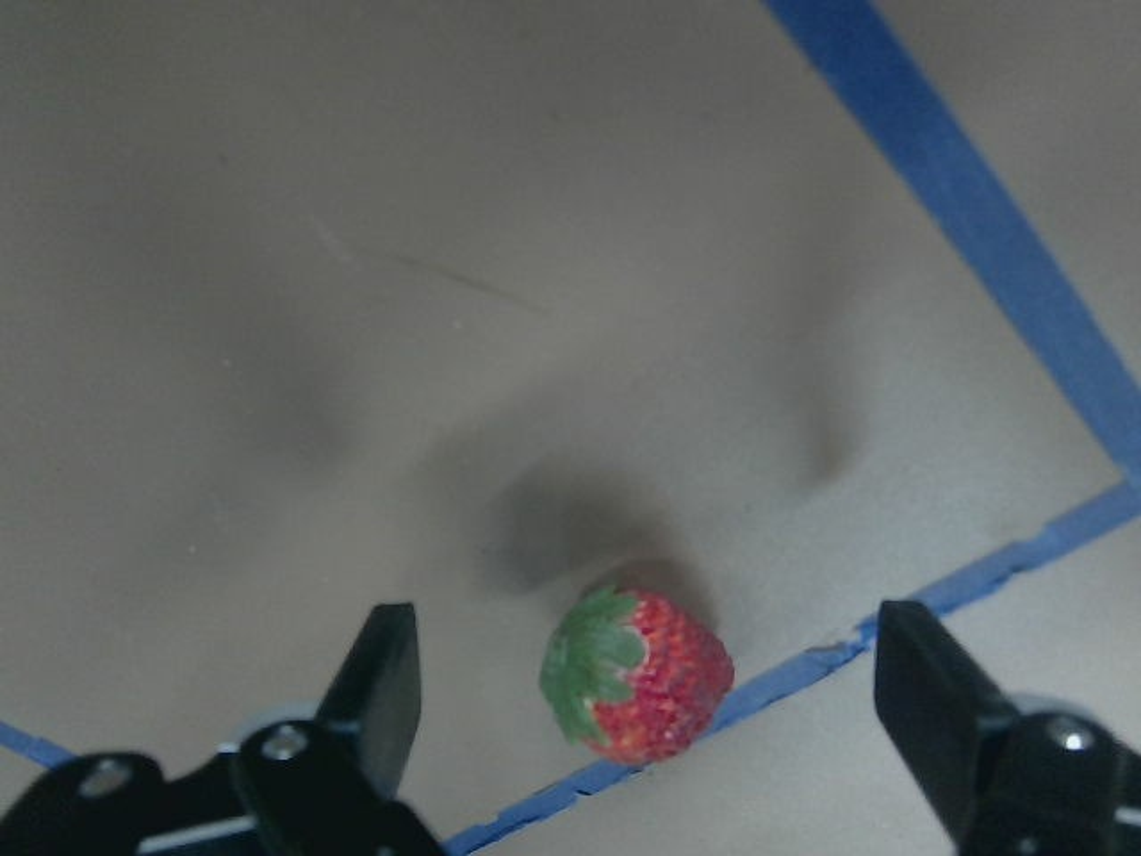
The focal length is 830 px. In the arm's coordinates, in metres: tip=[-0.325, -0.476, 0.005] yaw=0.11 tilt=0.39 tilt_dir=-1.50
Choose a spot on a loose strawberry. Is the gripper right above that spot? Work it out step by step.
Loose strawberry: at (637, 676)
Where the gripper would land: (644, 628)
Offset right in the picture ≈ -0.002 m
Offset up in the picture ≈ 0.003 m
Picture right, in the arm's axes = (cos(yaw), sin(yaw)) = (cos(0.11), sin(0.11)) = (0.994, 0.110)
Picture up, in the arm's axes = (-sin(yaw), cos(yaw)) = (-0.110, 0.994)
Move = offset right * picture right + offset up * picture up = -0.002 * (0.994, 0.110) + 0.003 * (-0.110, 0.994) = (-0.002, 0.003) m
Target = tip + move = (-0.325, -0.476) + (-0.002, 0.003) = (-0.327, -0.473) m
Length of the move = sqrt((-0.002)^2 + 0.003^2) = 0.004 m
Lined up (within 0.02 m)? 0.004 < 0.02, so yes
